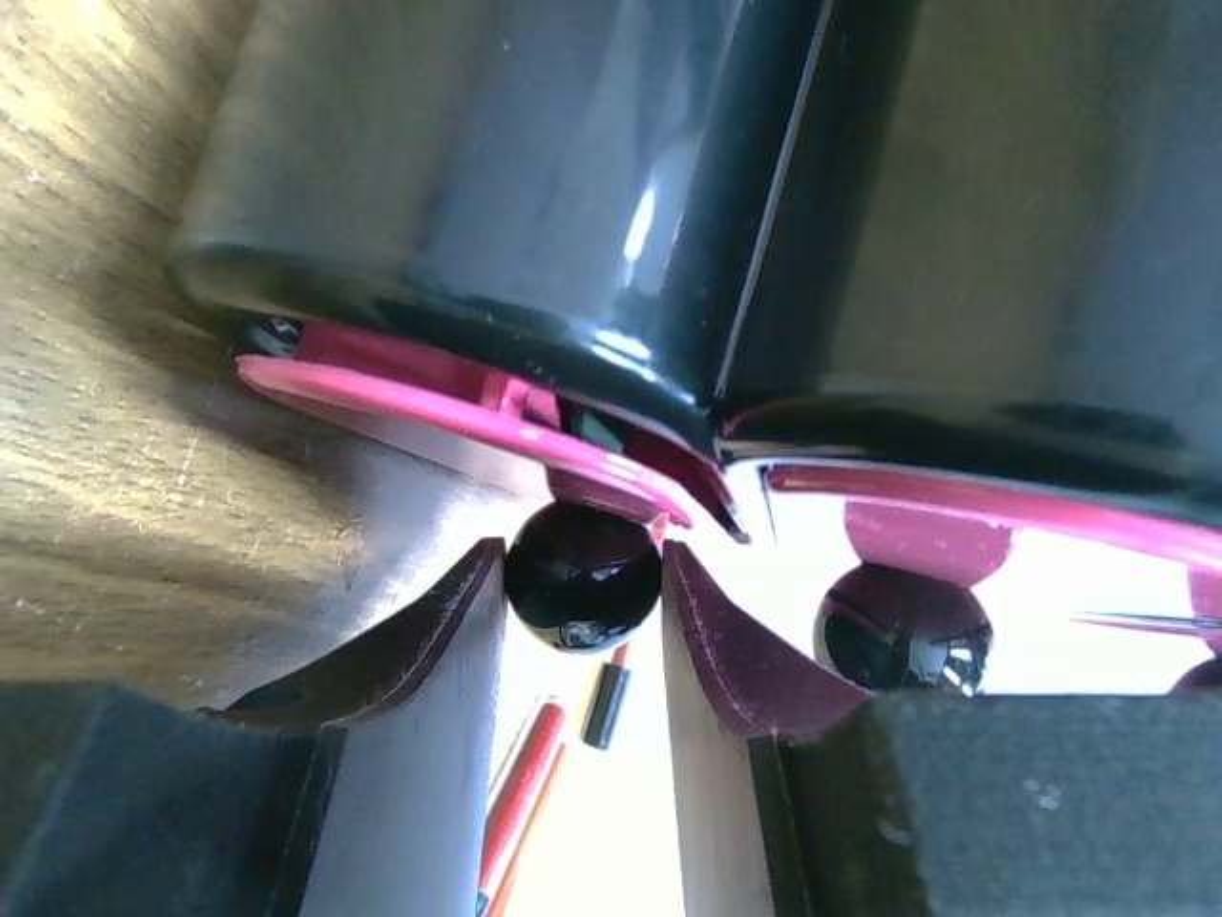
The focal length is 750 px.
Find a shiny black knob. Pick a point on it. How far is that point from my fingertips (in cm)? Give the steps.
Where the fingertips would meet: pixel (583, 562), depth: about 14.9 cm
Shiny black knob: pixel (892, 629), depth: about 12.4 cm
Ahead = object depth - fingertip depth = 12.4 - 14.9 = -2.5 cm
Right of the fingertips: about 5.3 cm
Down from the fingertips: about 0.8 cm
Total distance = sqrt(ahead^2 + right^2 + down^2) = sqrt((-2.5)^2 + 5.3^2 + 0.8^2) = 5.9 cm
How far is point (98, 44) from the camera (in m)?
0.069
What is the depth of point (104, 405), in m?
0.079
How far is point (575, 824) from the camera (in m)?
0.377
